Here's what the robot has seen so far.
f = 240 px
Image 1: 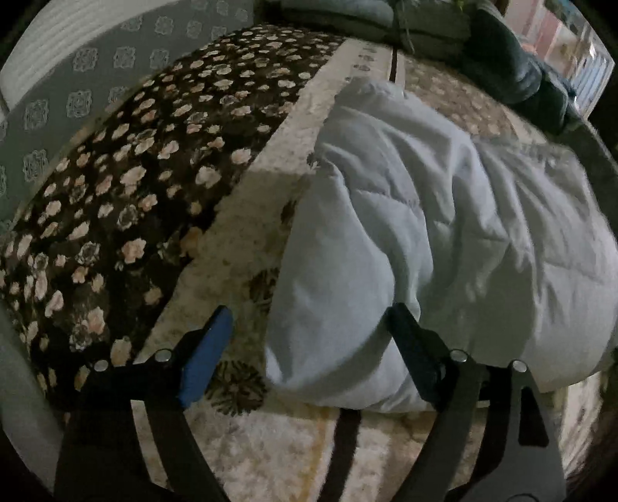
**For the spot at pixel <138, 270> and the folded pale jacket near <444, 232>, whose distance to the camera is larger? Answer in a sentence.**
Ranking the spot at pixel <138, 270> and the folded pale jacket near <444, 232> by depth, the farther comes out as the spot at pixel <138, 270>.

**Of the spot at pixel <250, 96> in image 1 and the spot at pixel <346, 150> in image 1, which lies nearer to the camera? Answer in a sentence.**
Of the spot at pixel <250, 96> in image 1 and the spot at pixel <346, 150> in image 1, the shallower in depth is the spot at pixel <346, 150> in image 1.

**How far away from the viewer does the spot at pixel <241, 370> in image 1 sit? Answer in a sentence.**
The camera sees the spot at pixel <241, 370> in image 1 at a depth of 16.2 centimetres.

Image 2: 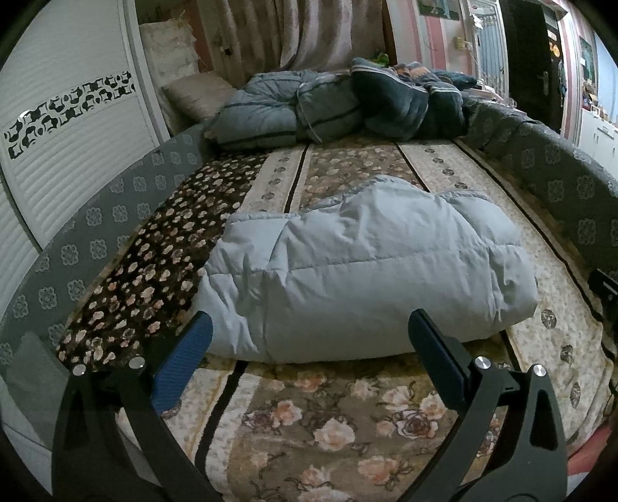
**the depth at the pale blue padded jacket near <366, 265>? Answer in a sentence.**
The scene depth at the pale blue padded jacket near <366, 265> is 28.1 centimetres.

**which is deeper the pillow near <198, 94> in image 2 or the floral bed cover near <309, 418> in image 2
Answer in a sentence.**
Of the pillow near <198, 94> in image 2 and the floral bed cover near <309, 418> in image 2, the one with the larger depth is the pillow.

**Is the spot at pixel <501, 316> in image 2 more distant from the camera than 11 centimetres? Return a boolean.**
true

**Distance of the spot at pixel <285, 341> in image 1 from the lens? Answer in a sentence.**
The spot at pixel <285, 341> in image 1 sits 10.2 centimetres from the camera.

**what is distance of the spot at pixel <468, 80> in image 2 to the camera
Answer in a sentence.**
The range from the camera to the spot at pixel <468, 80> in image 2 is 95.7 centimetres.

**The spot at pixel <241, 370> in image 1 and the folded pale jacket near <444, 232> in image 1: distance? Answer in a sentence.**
The estimated distance from the folded pale jacket near <444, 232> in image 1 to the spot at pixel <241, 370> in image 1 is 17.0 centimetres.

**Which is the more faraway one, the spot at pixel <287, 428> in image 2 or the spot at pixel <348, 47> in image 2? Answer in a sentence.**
For the spot at pixel <287, 428> in image 2 versus the spot at pixel <348, 47> in image 2, the deeper object is the spot at pixel <348, 47> in image 2.

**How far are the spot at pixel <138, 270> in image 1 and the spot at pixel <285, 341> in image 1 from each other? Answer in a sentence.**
The direct distance between the spot at pixel <138, 270> in image 1 and the spot at pixel <285, 341> in image 1 works out to 21.2 centimetres.

